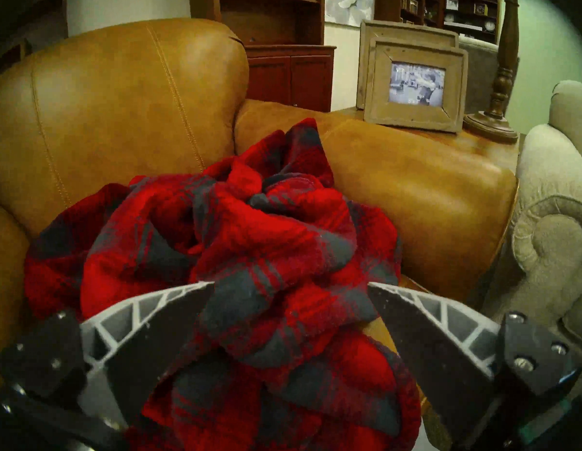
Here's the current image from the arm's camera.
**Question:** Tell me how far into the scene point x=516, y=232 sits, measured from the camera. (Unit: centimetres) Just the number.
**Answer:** 42.3

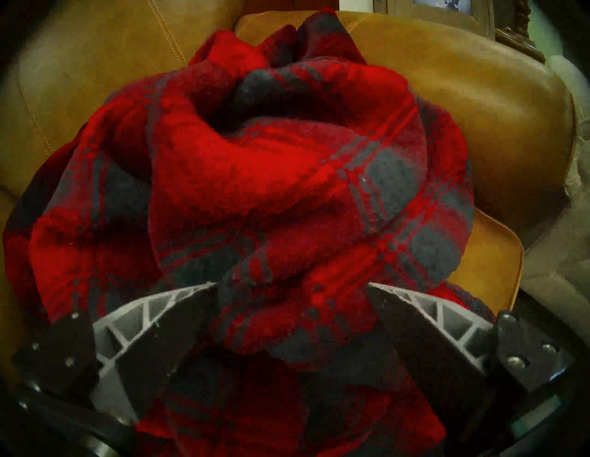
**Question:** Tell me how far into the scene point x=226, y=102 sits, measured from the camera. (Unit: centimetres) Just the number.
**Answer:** 11.0

